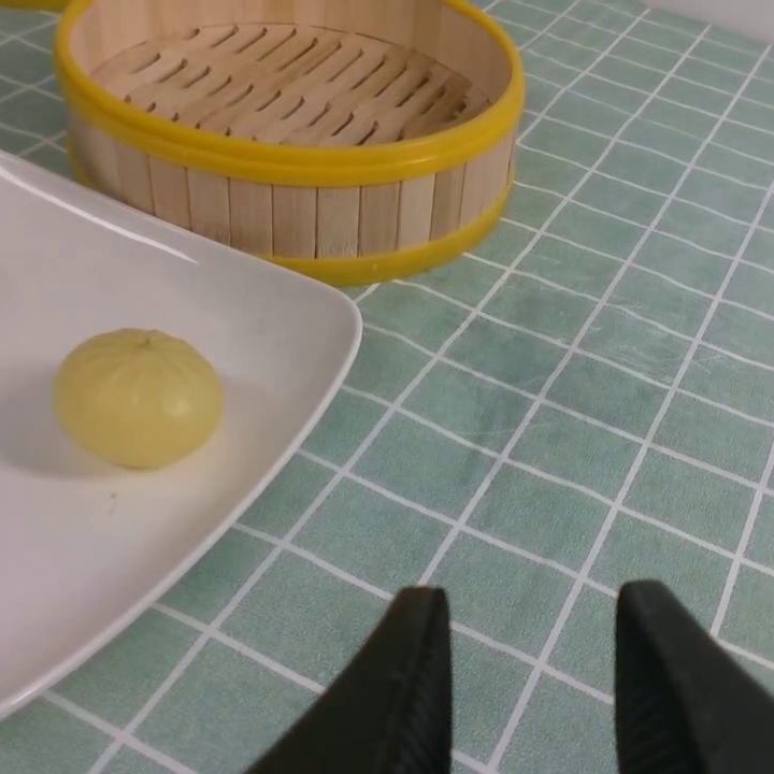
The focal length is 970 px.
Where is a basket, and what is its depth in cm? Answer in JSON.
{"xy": [292, 122], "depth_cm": 49.7}
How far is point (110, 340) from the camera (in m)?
0.335
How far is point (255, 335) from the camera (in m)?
0.401
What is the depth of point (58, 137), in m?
0.511
